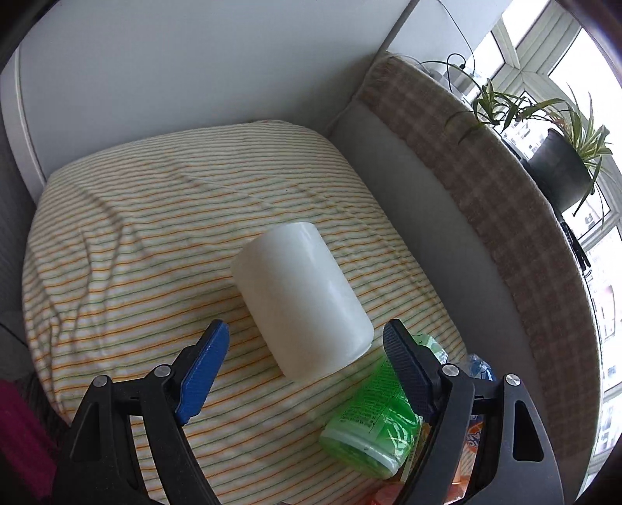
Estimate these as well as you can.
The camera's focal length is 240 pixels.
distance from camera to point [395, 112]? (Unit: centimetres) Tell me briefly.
The depth of point [395, 112] is 35.4 centimetres.
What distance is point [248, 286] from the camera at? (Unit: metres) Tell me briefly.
Point [248, 286] appears at a camera distance of 0.156 metres.
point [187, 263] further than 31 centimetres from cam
no
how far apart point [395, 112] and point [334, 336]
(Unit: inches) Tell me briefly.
The Euclidean distance from point [395, 112] to point [334, 336] measures 16.0 inches.
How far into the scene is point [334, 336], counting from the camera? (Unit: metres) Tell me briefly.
The distance from the camera to point [334, 336] is 0.132 metres.
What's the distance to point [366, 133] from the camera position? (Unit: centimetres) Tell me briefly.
Point [366, 133] has a depth from the camera of 42.2 centimetres.
